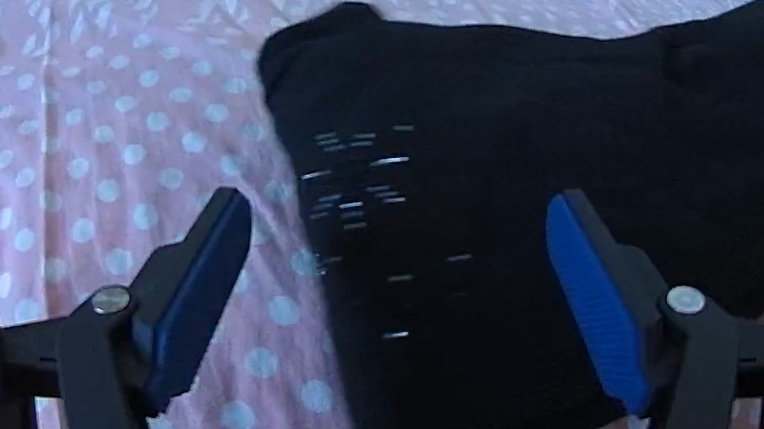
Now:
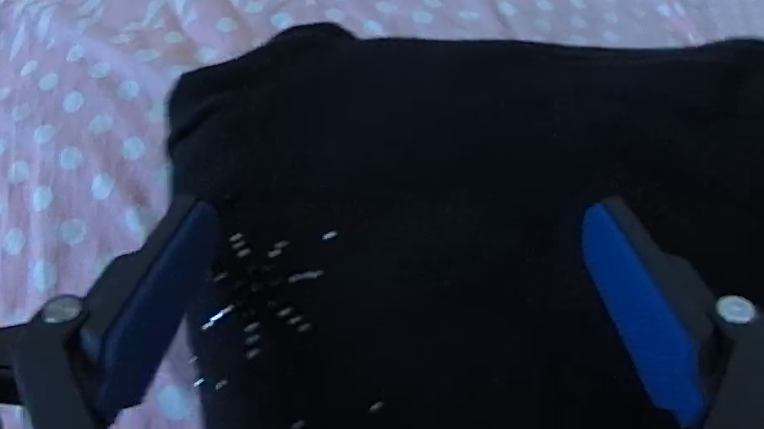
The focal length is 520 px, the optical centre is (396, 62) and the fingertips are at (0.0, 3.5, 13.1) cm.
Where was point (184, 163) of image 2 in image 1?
[279, 110]
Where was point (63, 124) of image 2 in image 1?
[144, 95]
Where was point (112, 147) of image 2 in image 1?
[197, 112]
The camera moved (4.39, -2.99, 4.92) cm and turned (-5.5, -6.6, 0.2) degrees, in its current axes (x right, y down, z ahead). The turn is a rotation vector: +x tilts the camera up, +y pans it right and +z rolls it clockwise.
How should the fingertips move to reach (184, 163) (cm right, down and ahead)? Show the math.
Same point in image 1: (279, 110)
Lens distortion: too large to triangulate
Depth ≈ 14.3 cm
Right of the camera ≈ -6.3 cm
Down from the camera ≈ 3.0 cm
Offset = (right, down, depth) - fingertips = (-6.3, 3.0, 14.3) - (0.0, 3.5, 13.1) = (-6.3, -0.5, 1.2) cm
Would the fingertips close on that exact spot? no
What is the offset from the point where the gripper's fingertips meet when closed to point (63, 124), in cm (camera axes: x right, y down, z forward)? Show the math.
Same point in image 1: (144, 95)
Lens distortion: too large to triangulate
Depth ≈ 17.2 cm
Right of the camera ≈ -13.0 cm
Down from the camera ≈ 2.4 cm
Offset = (right, down, depth) - fingertips = (-13.0, 2.4, 17.2) - (0.0, 3.5, 13.1) = (-13.0, -1.1, 4.1) cm
Would the fingertips close on that exact spot? no
